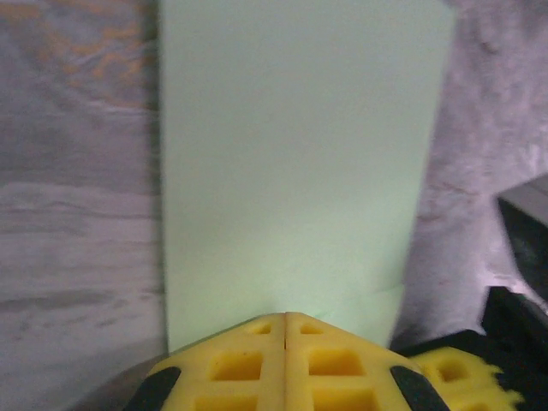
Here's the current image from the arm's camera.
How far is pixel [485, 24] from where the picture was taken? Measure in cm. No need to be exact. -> 16 centimetres.
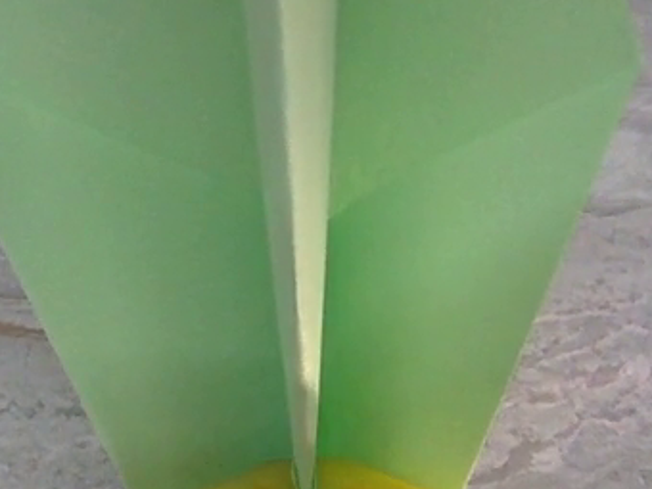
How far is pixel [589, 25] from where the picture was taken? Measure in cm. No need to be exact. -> 7 centimetres.
